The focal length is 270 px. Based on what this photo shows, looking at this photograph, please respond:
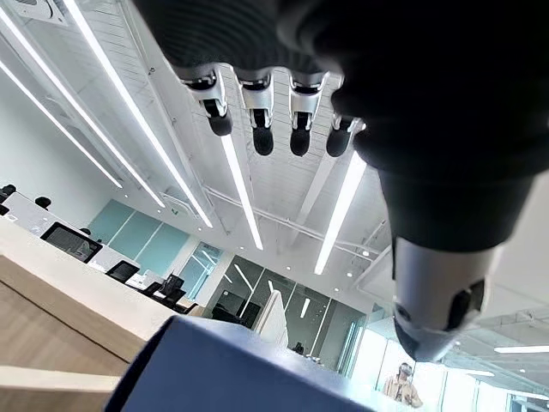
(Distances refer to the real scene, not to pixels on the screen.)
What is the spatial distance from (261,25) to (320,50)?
25 mm

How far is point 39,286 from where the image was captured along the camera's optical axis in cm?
23.4

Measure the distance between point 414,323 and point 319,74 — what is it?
0.359 ft

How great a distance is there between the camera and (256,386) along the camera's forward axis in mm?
95

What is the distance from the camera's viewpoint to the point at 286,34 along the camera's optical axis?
6.8cm

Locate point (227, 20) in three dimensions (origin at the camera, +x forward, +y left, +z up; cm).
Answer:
(7.5, 1.4, 5.6)

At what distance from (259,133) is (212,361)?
0.14 metres

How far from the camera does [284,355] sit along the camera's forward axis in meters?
0.14

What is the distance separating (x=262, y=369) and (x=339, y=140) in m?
0.14

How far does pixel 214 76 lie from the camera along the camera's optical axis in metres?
0.13

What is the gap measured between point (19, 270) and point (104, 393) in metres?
0.17

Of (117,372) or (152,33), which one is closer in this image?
(152,33)

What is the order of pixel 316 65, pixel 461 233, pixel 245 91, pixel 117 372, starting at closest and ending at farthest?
pixel 461 233
pixel 316 65
pixel 245 91
pixel 117 372

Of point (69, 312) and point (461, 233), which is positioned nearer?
point (461, 233)

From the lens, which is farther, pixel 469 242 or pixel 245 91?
pixel 245 91

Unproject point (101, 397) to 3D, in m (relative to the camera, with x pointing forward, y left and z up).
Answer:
(0.147, 0.097, -0.096)

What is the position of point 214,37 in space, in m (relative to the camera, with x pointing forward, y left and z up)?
(0.079, 0.019, 0.054)

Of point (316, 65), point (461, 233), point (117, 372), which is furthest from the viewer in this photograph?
point (117, 372)

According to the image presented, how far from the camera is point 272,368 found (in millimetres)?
97

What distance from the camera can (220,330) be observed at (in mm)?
118

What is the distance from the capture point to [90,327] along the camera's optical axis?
0.22m

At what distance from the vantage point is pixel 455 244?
6.3 cm

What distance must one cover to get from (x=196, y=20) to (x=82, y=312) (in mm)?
243
